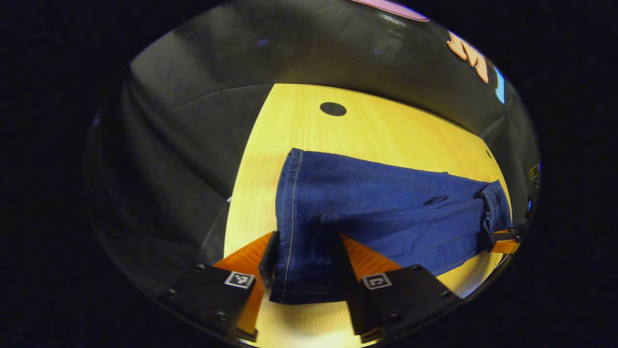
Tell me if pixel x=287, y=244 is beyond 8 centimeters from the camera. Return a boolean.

true

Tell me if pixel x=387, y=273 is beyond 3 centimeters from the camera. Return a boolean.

true

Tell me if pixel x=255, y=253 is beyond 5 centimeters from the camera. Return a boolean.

true

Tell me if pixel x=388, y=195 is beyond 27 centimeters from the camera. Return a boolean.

false

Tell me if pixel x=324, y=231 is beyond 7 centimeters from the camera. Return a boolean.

true

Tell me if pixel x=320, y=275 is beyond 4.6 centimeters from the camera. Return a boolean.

true

